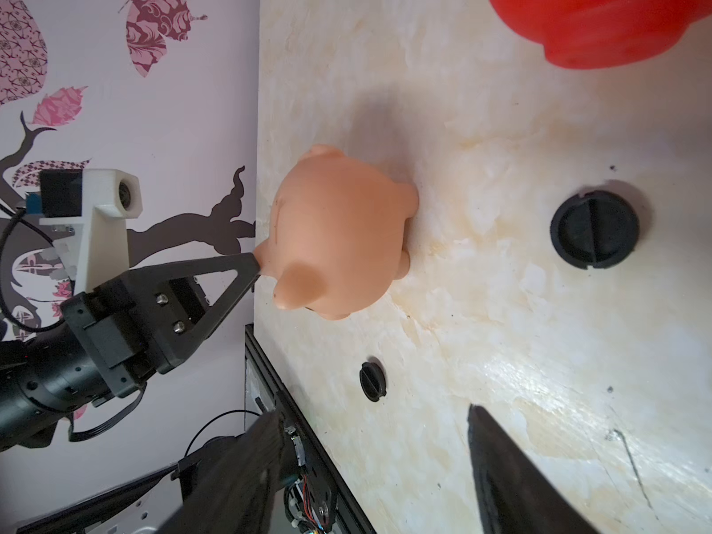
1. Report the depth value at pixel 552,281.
Relative to the camera, pixel 552,281 sits at a depth of 16 cm.
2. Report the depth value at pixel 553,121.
Relative to the camera, pixel 553,121 sits at a depth of 15 cm.
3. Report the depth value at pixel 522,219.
Relative to the camera, pixel 522,219 sits at a depth of 17 cm.
